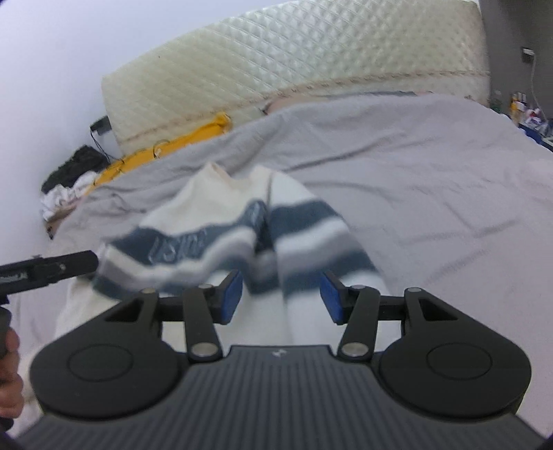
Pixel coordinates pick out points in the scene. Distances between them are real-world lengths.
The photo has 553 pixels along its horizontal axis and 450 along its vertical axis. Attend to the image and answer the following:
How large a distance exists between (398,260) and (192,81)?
99.4 centimetres

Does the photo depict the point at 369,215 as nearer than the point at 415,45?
Yes

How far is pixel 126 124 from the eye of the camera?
3.324 feet

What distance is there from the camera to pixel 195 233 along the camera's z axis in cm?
47.0

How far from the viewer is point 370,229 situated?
0.402 meters

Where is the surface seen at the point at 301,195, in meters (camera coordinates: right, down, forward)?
(0.042, -0.024, 0.481)

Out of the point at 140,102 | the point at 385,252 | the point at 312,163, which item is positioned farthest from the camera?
the point at 140,102

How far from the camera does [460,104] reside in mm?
626

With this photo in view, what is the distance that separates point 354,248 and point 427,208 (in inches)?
8.23

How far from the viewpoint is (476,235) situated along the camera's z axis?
1.044 ft

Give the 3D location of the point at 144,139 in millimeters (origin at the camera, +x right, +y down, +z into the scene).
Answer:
(-627, -316, 1044)

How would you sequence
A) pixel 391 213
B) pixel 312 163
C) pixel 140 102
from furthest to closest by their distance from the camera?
pixel 140 102, pixel 312 163, pixel 391 213

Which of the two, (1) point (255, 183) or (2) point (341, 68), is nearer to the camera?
(1) point (255, 183)

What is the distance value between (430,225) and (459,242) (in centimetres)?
6.2

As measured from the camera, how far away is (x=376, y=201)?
460 millimetres

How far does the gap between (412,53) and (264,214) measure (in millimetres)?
948

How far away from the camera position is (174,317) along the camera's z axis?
0.083m

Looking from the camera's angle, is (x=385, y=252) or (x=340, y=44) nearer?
(x=385, y=252)

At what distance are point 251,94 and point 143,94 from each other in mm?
501

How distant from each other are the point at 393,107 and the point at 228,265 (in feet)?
2.104

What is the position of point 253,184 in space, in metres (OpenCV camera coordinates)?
(-0.060, -0.052, 0.580)

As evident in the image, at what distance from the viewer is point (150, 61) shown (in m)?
0.875

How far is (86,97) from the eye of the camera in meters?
1.007
